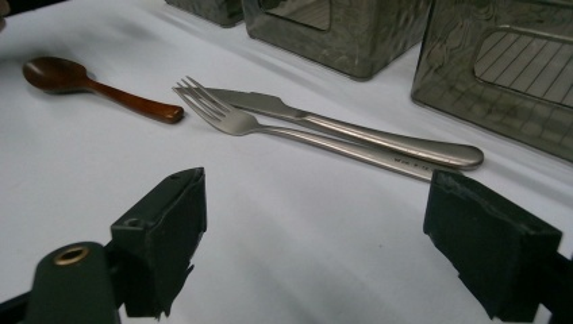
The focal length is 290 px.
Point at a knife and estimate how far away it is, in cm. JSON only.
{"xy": [450, 154], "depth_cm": 16.6}
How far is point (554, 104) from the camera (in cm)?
14.8
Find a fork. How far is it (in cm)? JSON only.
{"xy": [231, 120], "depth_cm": 21.0}
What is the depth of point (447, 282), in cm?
12.3
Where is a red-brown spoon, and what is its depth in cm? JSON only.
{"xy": [54, 74], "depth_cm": 25.6}
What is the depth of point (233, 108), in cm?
21.8
